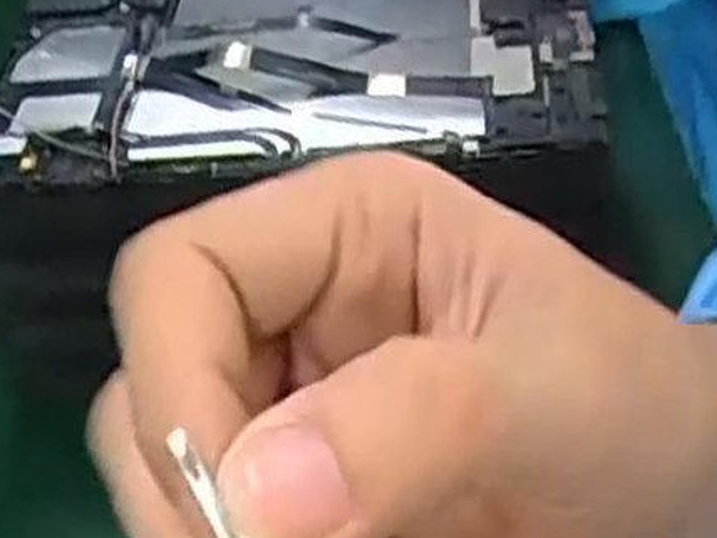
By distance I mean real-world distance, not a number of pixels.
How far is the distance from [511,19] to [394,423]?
0.37m

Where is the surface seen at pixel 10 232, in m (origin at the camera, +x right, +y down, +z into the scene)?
(-0.124, -0.013, 0.466)

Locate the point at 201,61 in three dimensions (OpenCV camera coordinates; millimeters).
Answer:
(-60, -81, 500)

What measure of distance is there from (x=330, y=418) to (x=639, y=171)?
487 mm

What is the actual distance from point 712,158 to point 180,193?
521mm

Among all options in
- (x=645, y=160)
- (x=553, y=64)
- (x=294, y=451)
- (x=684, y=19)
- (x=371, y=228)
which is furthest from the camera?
(x=684, y=19)

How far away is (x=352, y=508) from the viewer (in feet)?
0.52

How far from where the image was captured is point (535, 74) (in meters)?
0.47

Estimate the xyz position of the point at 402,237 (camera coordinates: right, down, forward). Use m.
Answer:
(0.007, -0.005, 0.203)

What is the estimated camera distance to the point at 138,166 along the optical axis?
0.46 m

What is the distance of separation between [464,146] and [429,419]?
0.977 feet

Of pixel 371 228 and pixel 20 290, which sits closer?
pixel 371 228

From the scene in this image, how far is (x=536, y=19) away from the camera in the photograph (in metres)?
0.50

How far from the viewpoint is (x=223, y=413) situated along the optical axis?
167mm

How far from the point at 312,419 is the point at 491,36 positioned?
0.36 m

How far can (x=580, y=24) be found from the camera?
1.595 ft

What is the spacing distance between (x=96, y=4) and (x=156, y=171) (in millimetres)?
128

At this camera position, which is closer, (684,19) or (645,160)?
(645,160)

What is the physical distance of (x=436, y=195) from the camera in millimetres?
209

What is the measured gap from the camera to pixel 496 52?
1.600 feet

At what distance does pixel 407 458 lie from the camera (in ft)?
0.51

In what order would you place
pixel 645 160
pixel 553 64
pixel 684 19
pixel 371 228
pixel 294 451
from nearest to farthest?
pixel 294 451, pixel 371 228, pixel 553 64, pixel 645 160, pixel 684 19

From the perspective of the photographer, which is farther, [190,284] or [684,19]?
[684,19]
